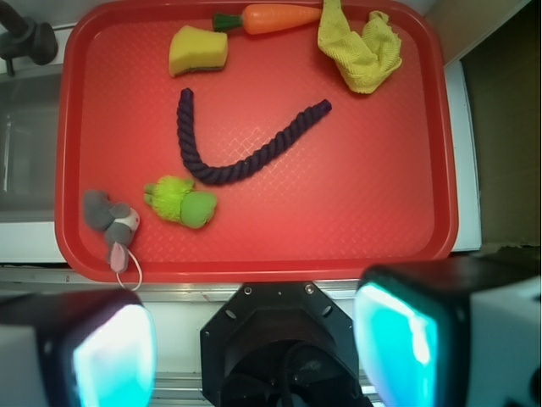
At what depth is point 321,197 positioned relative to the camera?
29.5cm

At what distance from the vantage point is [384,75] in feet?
0.953

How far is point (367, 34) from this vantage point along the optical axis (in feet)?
0.950

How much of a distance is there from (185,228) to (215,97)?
0.144m

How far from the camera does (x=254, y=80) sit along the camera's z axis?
302mm

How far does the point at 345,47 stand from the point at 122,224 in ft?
0.957

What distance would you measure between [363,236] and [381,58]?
19.2cm

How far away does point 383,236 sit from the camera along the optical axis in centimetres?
29.5

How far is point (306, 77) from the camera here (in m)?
0.304

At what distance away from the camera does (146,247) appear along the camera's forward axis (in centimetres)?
28.9

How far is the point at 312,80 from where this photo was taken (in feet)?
0.996

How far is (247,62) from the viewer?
303mm

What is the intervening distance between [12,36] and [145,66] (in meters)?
0.161

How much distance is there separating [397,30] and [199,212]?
1.004 ft

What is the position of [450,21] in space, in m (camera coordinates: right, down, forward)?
(0.209, -0.202, 0.276)

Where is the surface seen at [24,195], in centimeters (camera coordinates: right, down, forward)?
(-27.4, -1.4, 30.8)

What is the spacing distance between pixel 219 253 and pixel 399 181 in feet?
0.681

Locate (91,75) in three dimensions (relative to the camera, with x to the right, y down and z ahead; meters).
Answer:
(-0.187, -0.149, 0.300)
